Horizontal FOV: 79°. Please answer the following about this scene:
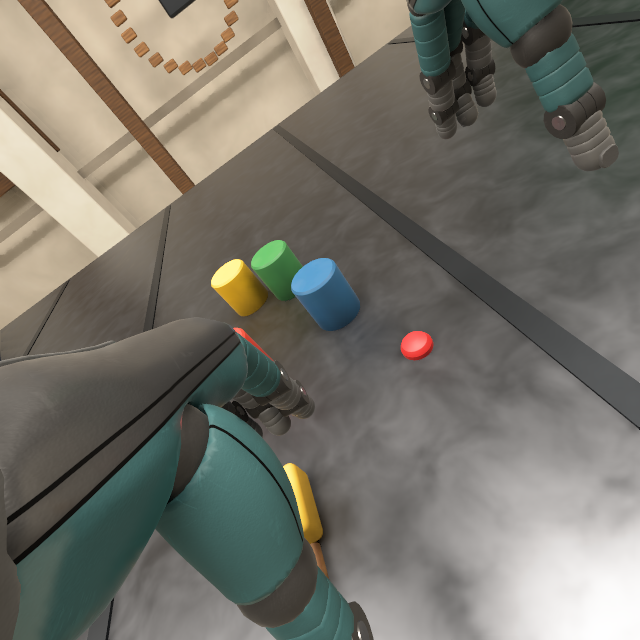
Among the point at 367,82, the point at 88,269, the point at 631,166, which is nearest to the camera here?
the point at 631,166

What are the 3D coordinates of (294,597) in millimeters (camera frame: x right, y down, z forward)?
(-6, 67, 93)

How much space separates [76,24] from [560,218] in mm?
3866

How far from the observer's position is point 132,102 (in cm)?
323.4

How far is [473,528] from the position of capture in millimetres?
258

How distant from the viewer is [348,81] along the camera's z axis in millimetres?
1256

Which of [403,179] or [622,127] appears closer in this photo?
[622,127]

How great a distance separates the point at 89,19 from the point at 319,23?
1.729m

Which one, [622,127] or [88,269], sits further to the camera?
[88,269]

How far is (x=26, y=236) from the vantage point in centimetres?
355.8

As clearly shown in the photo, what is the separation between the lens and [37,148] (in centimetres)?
288.9

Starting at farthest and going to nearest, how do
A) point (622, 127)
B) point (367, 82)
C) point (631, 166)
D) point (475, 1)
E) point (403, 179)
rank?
point (367, 82)
point (403, 179)
point (622, 127)
point (631, 166)
point (475, 1)

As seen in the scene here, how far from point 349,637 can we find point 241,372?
7.9 cm

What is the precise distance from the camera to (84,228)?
326.8cm

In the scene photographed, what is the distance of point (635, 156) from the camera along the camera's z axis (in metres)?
0.403

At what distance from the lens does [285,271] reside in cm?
53.6

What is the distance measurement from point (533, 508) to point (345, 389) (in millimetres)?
192

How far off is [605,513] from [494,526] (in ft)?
0.208

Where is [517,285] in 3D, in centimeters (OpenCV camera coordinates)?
(19.0, -3.3, 37.1)

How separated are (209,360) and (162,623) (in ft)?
1.147

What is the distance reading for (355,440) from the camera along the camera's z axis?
1.149 feet

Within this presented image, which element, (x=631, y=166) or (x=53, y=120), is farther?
(x=53, y=120)

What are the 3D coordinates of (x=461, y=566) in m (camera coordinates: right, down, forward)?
(0.091, 0.159, 0.248)
